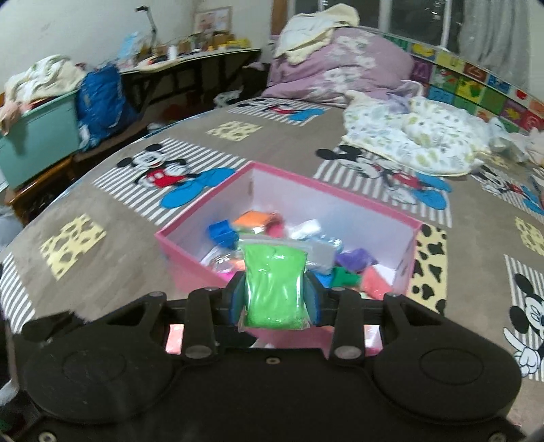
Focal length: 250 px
1. How much distance separates the camera from the spot at <249, 335>?
29.7 centimetres
2. Where along the depth axis is the spot at <474, 267>, counting from the camera?
37.5 centimetres
3. If I'm looking through this camera, how far away is the spot at <262, 131>?
79.1 centimetres
4. In three-dimensional space, how far apart are the spot at <266, 11> and the spot at <224, 10>?
37.4 centimetres
5. How much distance separates the camera from the spot at <420, 145>?
72.5 centimetres
